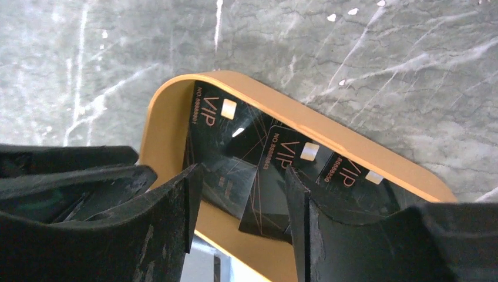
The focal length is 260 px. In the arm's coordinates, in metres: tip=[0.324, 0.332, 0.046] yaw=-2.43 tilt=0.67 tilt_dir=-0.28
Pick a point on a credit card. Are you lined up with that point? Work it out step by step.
Credit card: at (231, 126)
Where the gripper would land if it went straight down: (251, 164)
Gap right in the picture ≈ -0.012 m
Gap up in the picture ≈ 0.024 m
Picture right, in the arm's axes = (cos(yaw), sin(yaw)) = (cos(-2.43), sin(-2.43)) = (-0.757, -0.653)
Picture up, in the arm's axes = (-sin(yaw), cos(yaw)) = (0.653, -0.757)
Move = gap right × picture right + gap up × picture up = -0.012 × (-0.757, -0.653) + 0.024 × (0.653, -0.757) = (0.025, -0.010) m
Target = tip + move = (0.324, 0.332) + (0.025, -0.010) = (0.349, 0.322) m
Length of the move = √(0.025² + (-0.010)²) = 0.027 m
Lined up (within 0.02 m)? 0.027 ≥ 0.02, so no
